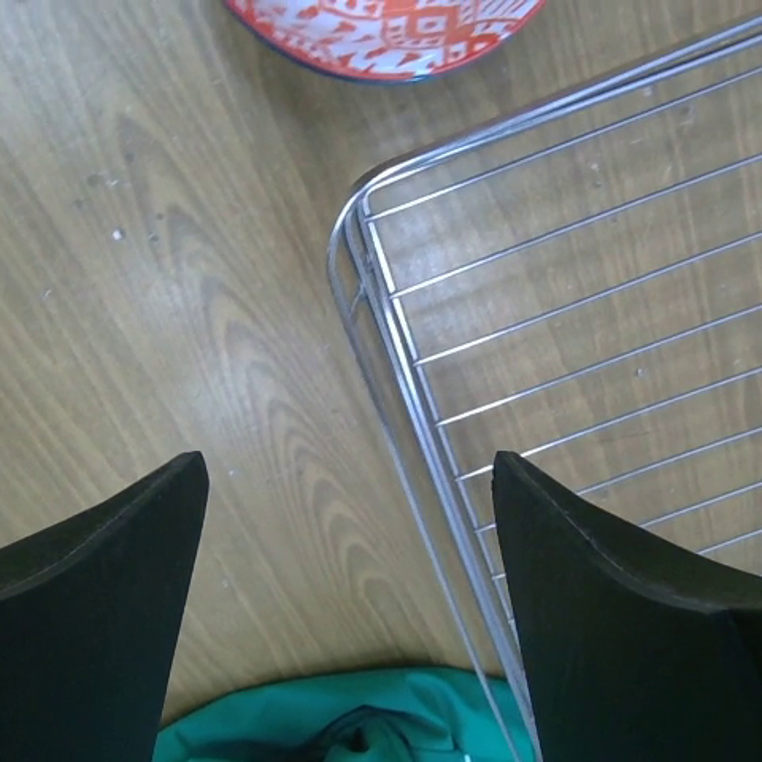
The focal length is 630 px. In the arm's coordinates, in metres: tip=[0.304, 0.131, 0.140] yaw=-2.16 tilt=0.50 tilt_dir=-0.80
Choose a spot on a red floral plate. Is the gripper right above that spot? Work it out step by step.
Red floral plate: pixel (373, 40)
Where the gripper would land: (323, 320)
Gap right in the image ≈ 0.016 m
Gap up in the image ≈ 0.100 m
Image right, in the arm's axes = (cos(yaw), sin(yaw)) = (cos(-2.16), sin(-2.16)) = (-0.556, -0.831)
Image up, in the arm's axes = (-sin(yaw), cos(yaw)) = (0.831, -0.556)
Move = gap right × image right + gap up × image up = 0.016 × (-0.556, -0.831) + 0.100 × (0.831, -0.556) = (0.074, -0.069) m
Goal = tip + move = (0.304, 0.131) + (0.074, -0.069) = (0.378, 0.062) m
Length of the move = √(0.074² + (-0.069)²) = 0.101 m
Lined up (within 0.02 m)? 0.101 ≥ 0.02, so no
